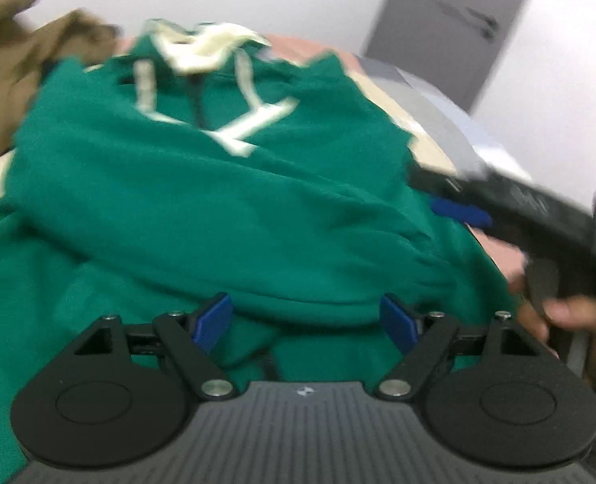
<question>Which is nearer to the camera, would you say: the spot at pixel (x=219, y=379) or the spot at pixel (x=399, y=10)?
A. the spot at pixel (x=219, y=379)
B. the spot at pixel (x=399, y=10)</question>
<answer>A. the spot at pixel (x=219, y=379)</answer>
<question>Depth of the spot at pixel (x=327, y=39) from the viewer?
A. 837 mm
B. 1657 mm</question>
<answer>B. 1657 mm</answer>
<question>What's the z-distance of the spot at pixel (x=505, y=341) from the camera?
A. 407 mm
B. 233 mm
C. 134 mm
D. 77 mm</question>
<answer>D. 77 mm</answer>
<question>Calculate the distance from the spot at pixel (x=333, y=35) to the spot at pixel (x=219, y=379).
A. 972 mm
B. 2102 mm
C. 449 mm</question>
<answer>B. 2102 mm</answer>
